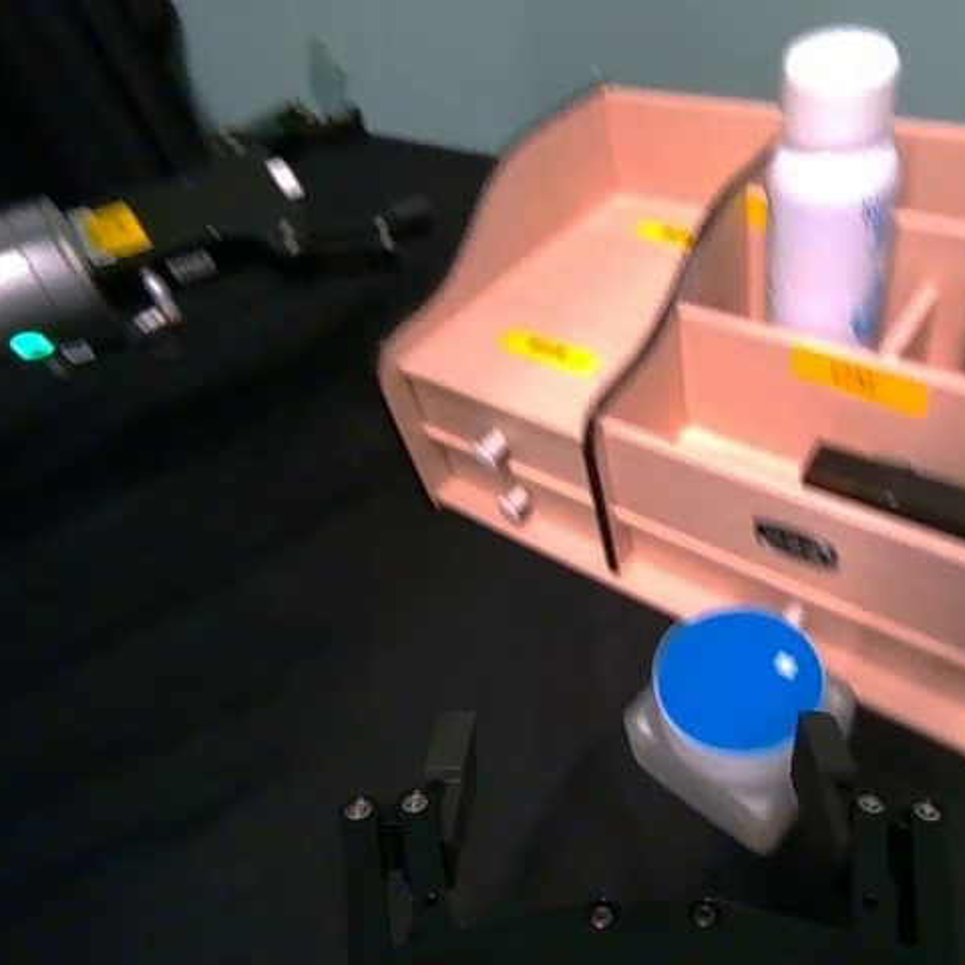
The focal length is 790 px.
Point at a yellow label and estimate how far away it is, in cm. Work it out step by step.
Position in the image: (879, 387)
Endpoints: (790, 357), (929, 403)
Size in the image = √((929 - 790)² + (403 - 357)²) = 146 px
Real size ≈ 5.1 cm
Depth = focal length × real size / size in the image = 790 × 5.1 / 146 = 27.6 cm
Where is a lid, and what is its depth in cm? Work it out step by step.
Position in the image: (839, 69)
Endpoints: (783, 87), (895, 87)
Size in the image = 895 - 783 = 112 px
Real size ≈ 3.4 cm
Depth = focal length × real size / size in the image = 790 × 3.4 / 112 = 24.0 cm
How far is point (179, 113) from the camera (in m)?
0.91
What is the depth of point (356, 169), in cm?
72.5
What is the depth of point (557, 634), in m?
0.34
